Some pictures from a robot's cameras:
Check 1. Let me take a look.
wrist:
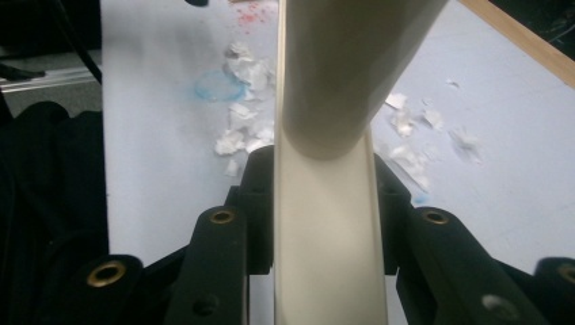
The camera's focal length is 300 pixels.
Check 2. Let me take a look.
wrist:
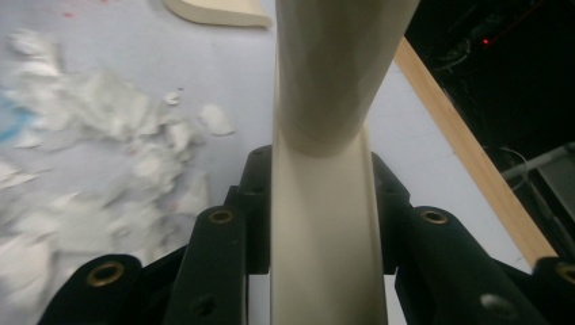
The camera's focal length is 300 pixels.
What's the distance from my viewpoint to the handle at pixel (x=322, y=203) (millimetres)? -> about 80 mm
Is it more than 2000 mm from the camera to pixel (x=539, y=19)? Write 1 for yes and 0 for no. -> 0
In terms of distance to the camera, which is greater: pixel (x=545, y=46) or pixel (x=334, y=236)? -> pixel (x=545, y=46)
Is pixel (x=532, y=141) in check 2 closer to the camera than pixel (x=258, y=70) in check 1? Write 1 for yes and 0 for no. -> 0
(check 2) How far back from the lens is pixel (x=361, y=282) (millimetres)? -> about 70 mm
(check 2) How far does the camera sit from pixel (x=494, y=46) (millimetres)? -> about 1563 mm
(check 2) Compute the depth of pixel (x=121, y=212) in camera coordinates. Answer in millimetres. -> about 166 mm
